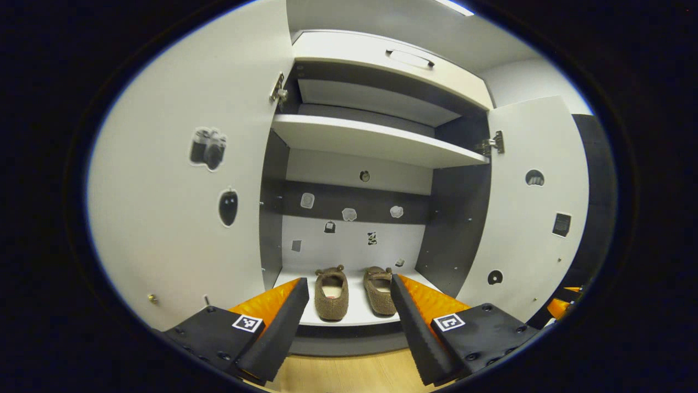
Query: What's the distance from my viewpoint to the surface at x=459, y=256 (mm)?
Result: Looks like 404 mm.
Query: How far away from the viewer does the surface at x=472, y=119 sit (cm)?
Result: 38.9 cm or so.
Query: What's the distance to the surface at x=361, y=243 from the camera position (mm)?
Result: About 561 mm.
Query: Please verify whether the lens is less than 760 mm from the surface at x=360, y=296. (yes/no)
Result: Yes
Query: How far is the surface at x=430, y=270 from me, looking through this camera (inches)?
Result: It's about 20.3 in away.
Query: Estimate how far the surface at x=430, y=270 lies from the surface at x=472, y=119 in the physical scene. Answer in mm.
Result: I get 578 mm.
